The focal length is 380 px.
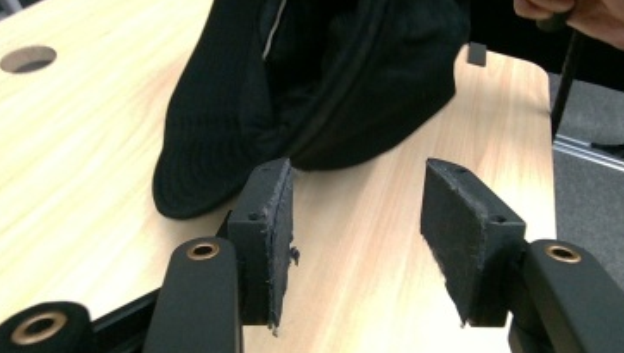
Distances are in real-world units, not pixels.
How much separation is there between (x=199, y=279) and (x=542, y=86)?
18.00 inches

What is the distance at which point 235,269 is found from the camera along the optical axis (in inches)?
2.55

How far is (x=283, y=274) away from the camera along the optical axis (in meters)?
0.090

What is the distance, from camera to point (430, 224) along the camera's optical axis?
100 mm

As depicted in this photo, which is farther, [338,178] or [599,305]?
[338,178]

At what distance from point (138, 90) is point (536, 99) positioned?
1.351 feet

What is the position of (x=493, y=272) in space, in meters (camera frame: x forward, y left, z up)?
(0.075, -0.037, -0.020)

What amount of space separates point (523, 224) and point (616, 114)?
70.28 inches

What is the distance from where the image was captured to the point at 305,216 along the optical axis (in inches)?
11.25

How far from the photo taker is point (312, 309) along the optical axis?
9.53 inches

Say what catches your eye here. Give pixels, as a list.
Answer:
- hat (305,69)

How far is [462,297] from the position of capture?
0.082 m

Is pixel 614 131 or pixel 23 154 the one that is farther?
pixel 614 131

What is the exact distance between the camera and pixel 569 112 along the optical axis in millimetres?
1397

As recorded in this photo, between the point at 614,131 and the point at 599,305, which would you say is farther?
the point at 614,131

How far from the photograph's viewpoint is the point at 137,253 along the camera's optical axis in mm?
260

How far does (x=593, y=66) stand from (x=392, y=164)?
52.61 inches

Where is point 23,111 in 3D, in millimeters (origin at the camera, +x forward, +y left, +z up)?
(338, 256, 58)
